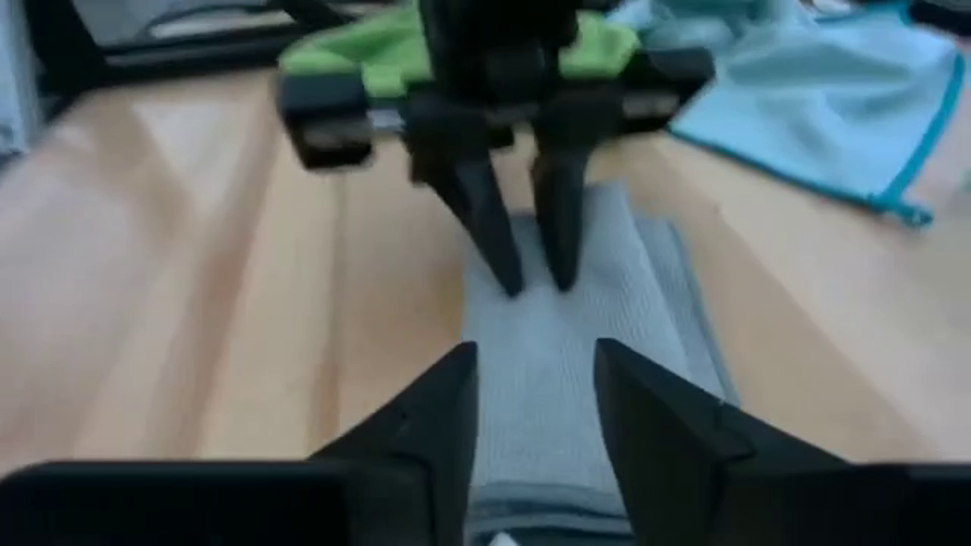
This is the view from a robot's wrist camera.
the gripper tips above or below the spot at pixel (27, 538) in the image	above
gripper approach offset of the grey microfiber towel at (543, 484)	0.012 m
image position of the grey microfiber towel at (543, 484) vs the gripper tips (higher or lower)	lower
